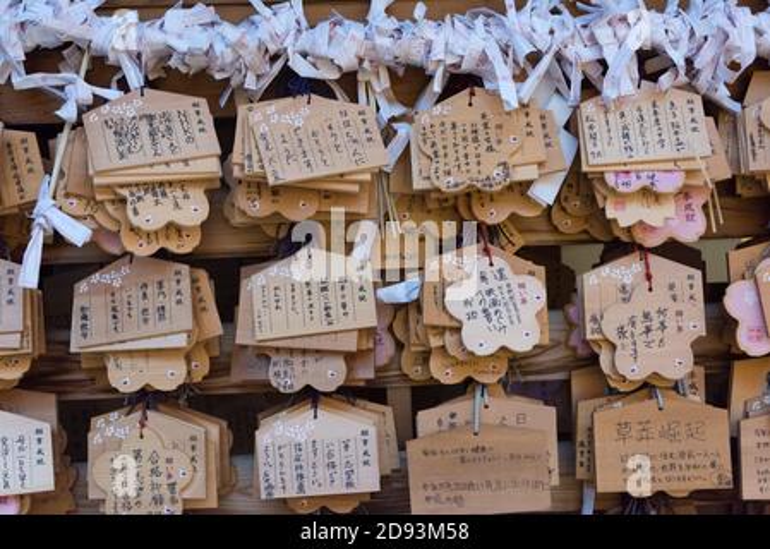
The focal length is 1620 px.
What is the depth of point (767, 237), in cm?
168.4
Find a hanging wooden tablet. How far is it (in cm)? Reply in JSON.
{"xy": [479, 472], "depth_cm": 160.0}
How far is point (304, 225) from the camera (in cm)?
162.6
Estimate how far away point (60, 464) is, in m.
1.665
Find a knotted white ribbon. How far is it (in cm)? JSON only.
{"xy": [47, 227], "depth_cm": 156.8}
